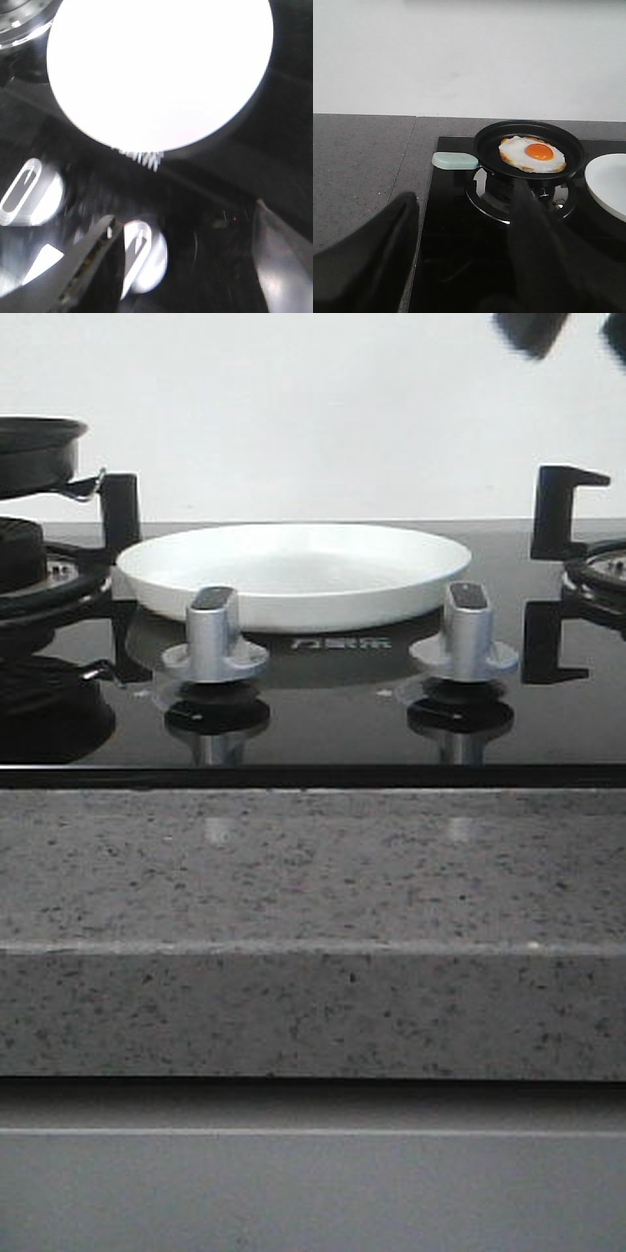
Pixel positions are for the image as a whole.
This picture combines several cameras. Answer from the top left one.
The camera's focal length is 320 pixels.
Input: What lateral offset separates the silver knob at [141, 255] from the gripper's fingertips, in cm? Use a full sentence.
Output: With respect to the gripper tips, the lateral displacement of the silver knob at [141, 255] is 2.9 cm to the left.
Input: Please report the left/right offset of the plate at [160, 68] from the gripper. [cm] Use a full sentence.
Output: Seen from the wrist camera, the plate at [160, 68] is offset from the fingertips by 2.1 cm to the left.
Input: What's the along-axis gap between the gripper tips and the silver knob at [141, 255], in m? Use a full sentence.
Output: For the fingertips to be even with the silver knob at [141, 255], the arm must advance 0.070 m.
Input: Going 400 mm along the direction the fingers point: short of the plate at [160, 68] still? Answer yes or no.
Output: No
